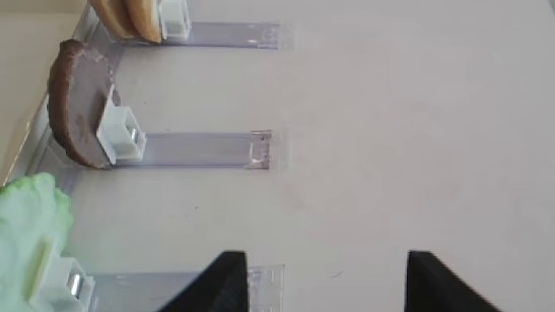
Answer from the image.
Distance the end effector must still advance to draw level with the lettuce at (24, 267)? 13.5 cm.
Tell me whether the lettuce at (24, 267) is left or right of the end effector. Left.
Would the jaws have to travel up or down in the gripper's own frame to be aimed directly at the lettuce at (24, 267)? Down.
